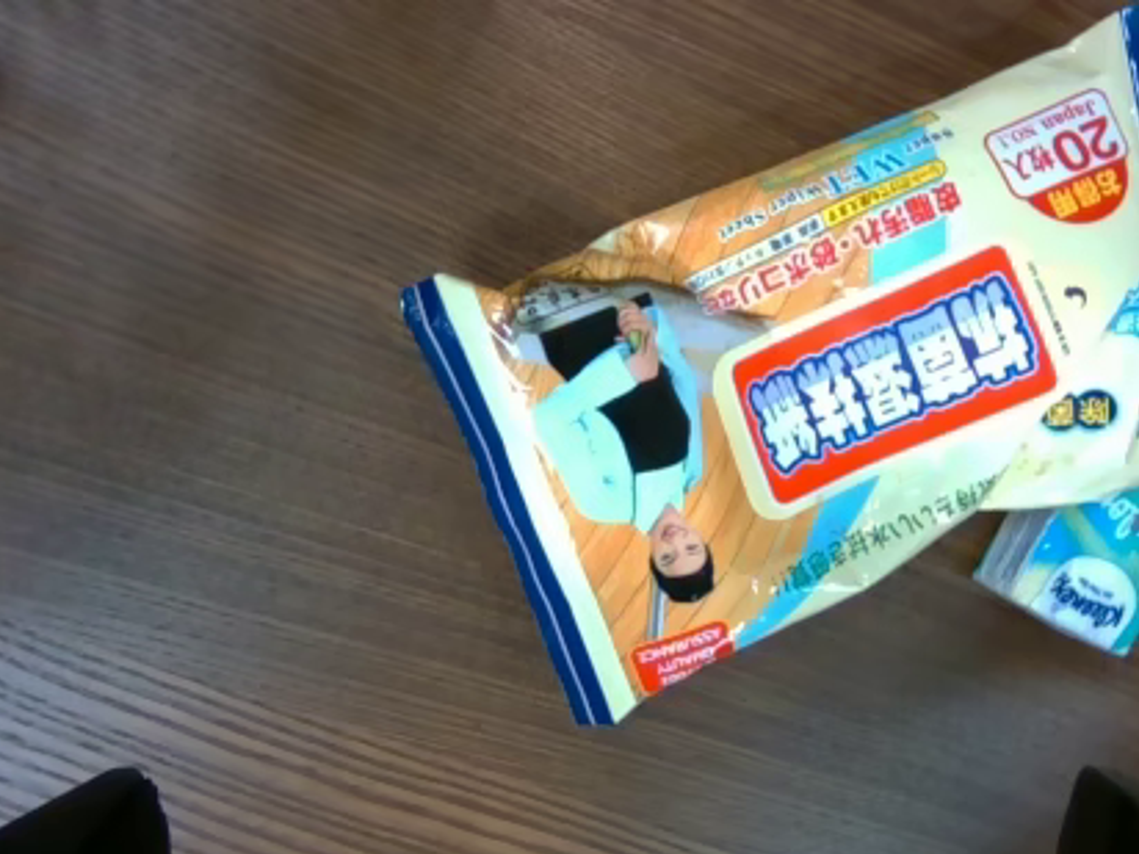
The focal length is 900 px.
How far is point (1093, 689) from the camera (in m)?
0.32
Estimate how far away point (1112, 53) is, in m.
0.24
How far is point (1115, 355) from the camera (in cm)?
24.3
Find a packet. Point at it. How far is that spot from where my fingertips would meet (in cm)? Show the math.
Where the fingertips would meet: pixel (606, 817), depth ≈ 9.5 cm
Packet: pixel (899, 341), depth ≈ 24.4 cm
Forward = object depth - fingertip depth = 24.4 - 9.5 = 14.9 cm
Right of the fingertips ≈ 7.8 cm
Down from the fingertips ≈ -7.7 cm
Distance = sqrt(forward^2 + right^2 + down^2) = sqrt(14.9^2 + 7.8^2 + (-7.7)^2) = 18.5 cm
